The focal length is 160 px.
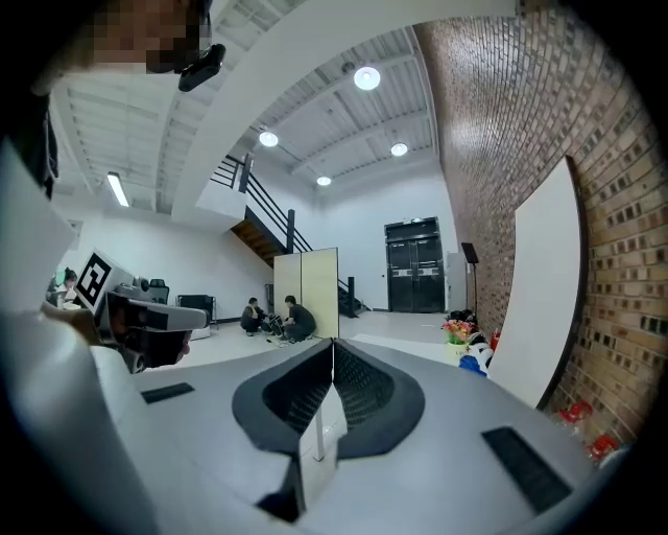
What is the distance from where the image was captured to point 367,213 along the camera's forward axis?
20.016ft

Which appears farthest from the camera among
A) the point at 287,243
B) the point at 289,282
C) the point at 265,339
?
the point at 287,243

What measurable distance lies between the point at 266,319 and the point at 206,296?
1.545m

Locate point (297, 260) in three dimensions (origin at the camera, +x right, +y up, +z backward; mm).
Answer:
(-814, 57, -3431)

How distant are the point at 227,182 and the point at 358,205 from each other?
15.800 feet

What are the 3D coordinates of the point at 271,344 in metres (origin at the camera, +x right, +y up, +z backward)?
(-1.175, -1.517, -2.644)

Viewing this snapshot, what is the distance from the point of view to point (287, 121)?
3.621 meters

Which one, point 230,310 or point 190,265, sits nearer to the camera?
point 190,265

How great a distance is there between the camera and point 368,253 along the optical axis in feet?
19.692

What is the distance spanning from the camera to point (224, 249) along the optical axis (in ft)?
12.790

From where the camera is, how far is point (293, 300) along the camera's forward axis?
2943mm

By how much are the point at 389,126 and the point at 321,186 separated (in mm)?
4277

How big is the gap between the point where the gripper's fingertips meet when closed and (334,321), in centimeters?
295.3

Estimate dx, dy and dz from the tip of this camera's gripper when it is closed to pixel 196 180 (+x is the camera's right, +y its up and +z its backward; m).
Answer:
(-1.896, 1.198, -1.499)

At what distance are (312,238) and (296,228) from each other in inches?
36.69

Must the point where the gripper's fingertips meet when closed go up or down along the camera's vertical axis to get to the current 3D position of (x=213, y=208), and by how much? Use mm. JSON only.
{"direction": "up", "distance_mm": 1118}

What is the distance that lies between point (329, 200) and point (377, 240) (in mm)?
3075

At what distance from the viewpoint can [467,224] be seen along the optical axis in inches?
116.83

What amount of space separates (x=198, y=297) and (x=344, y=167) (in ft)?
22.829

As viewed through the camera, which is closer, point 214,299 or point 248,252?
point 214,299

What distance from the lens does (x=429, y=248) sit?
491.9cm

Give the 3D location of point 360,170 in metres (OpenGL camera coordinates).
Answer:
(1.139, 4.064, -6.304)

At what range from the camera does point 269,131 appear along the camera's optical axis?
3898 millimetres

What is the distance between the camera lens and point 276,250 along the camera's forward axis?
4.348 m

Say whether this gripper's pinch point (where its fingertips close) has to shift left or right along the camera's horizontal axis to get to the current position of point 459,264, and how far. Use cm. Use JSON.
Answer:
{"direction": "right", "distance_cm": 337.5}

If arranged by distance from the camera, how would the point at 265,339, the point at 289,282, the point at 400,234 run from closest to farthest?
the point at 265,339 < the point at 289,282 < the point at 400,234
